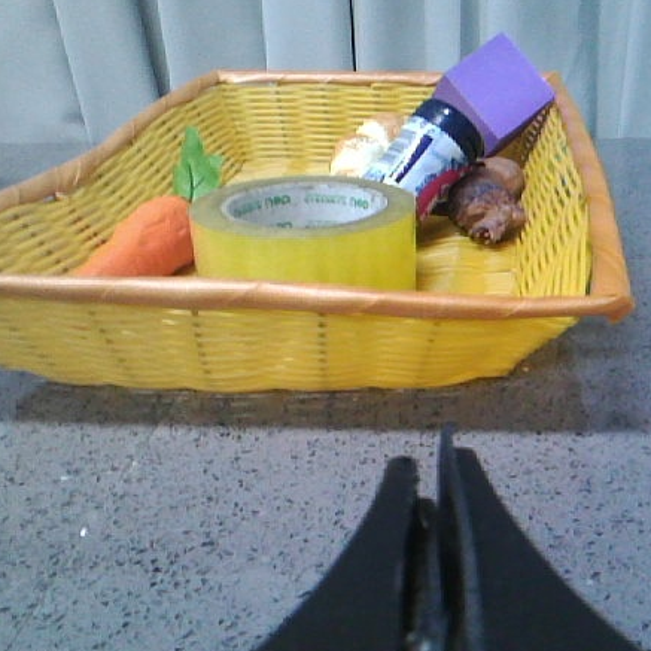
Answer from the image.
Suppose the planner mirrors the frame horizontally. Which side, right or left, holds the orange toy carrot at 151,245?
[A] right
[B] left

[A]

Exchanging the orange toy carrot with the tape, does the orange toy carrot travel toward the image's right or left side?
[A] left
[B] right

[B]

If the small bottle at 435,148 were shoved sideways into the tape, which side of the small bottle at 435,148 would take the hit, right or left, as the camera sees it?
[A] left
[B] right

[A]

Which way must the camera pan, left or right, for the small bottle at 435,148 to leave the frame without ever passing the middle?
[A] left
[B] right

[A]

